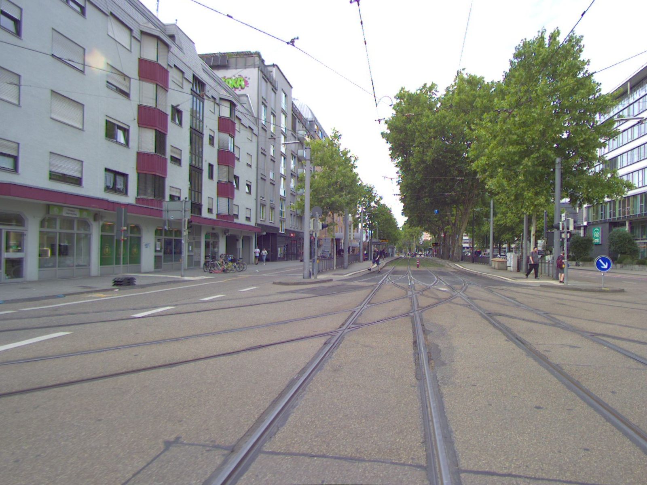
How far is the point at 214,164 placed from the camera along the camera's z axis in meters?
35.1

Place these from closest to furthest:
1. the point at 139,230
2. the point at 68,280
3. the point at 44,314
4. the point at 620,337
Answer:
1. the point at 620,337
2. the point at 44,314
3. the point at 68,280
4. the point at 139,230

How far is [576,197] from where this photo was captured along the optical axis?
84.7 feet

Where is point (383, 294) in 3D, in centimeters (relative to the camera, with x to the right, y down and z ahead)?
(195, 160, 1279)

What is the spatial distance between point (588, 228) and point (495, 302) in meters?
68.1

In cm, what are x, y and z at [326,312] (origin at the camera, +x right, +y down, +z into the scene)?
(7, 151, 898)

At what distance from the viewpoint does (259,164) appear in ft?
152

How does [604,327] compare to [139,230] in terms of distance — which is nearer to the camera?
[604,327]

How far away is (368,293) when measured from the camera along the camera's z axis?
13.0m

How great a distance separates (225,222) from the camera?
3463cm

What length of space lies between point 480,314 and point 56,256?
19.3m

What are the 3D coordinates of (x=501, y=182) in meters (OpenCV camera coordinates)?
(10.42, -3.35, 22.93)

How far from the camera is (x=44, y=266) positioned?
18.9 meters

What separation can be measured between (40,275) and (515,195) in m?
27.1

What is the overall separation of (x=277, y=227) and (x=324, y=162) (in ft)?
89.1

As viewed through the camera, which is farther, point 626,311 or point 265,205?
point 265,205

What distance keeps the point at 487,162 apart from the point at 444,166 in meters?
19.4

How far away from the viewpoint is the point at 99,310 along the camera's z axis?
8926 mm

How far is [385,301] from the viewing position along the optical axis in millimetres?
10903

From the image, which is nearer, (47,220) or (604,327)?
(604,327)

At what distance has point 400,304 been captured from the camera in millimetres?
10558

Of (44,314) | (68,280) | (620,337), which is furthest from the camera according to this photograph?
(68,280)

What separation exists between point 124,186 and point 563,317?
924 inches
